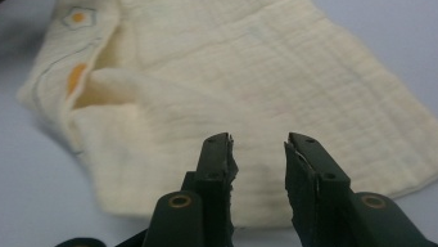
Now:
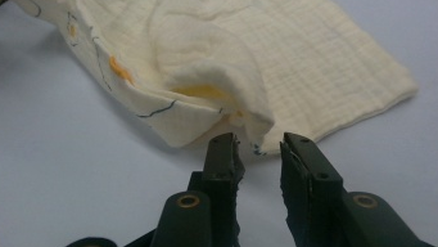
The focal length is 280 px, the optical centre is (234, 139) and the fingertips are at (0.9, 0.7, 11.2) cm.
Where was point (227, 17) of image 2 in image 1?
[217, 48]
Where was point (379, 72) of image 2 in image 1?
[412, 132]
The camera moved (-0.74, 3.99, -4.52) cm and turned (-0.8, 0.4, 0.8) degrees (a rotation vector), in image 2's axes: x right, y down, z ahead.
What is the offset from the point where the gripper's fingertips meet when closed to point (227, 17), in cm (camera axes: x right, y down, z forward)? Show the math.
Same point in image 1: (217, 48)
Lens distortion: small
Without the rotation = (217, 48) rotated by (0.8, -0.4, -0.8) degrees = (214, 44)
Parallax in y = 44 − 17 = 27 px
Pixels from centre = 44 − 139 = -95 px
Depth = (focal length × move down − pixels from centre × move ahead) ÷ parallax = (280 × 3.99 − (-95) × (-4.52)) ÷ 27 = (1117.2 − 429.4) ÷ 27 = 687.8 ÷ 27 = 25.5 cm
Right of the camera = (x − centre x) × depth ÷ focal length = (227 − 234) × 25.5 ÷ 280 = -0.6 cm
Down from the camera = (y − centre y) × depth ÷ focal length = (17 − 139) × 25.5 ÷ 280 = -11.1 cm
From the fingertips = (right, down, depth) − fingertips = (-0.6, -11.1, 25.5) − (0.9, 0.7, 11.2) = (-1.5, -11.8, 14.3) cm
If I closed now, would that point be between the fingertips? no
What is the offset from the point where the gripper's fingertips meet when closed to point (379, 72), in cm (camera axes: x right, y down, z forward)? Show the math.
Same point in image 1: (412, 132)
Lens distortion: small
Without the rotation = (412, 132) rotated by (0.8, -0.4, -0.8) degrees = (409, 126)
Parallax in y = 126 − 72 = 54 px
Pixels from centre = 126 − 139 = -13 px
Depth = (focal length × move down − pixels from centre × move ahead) ÷ parallax = (280 × 3.99 − (-13) × (-4.52)) ÷ 54 = (1117.2 − 58.76) ÷ 54 = 1058.44 ÷ 54 = 19.6 cm
Right of the camera = (x − centre x) × depth ÷ focal length = (379 − 234) × 19.6 ÷ 280 = 10.2 cm
Down from the camera = (y − centre y) × depth ÷ focal length = (72 − 139) × 19.6 ÷ 280 = -4.7 cm
From the fingertips = (right, down, depth) − fingertips = (10.2, -4.7, 19.6) − (0.9, 0.7, 11.2) = (9.3, -5.4, 8.4) cm
If I closed now, would that point be between the fingertips? no
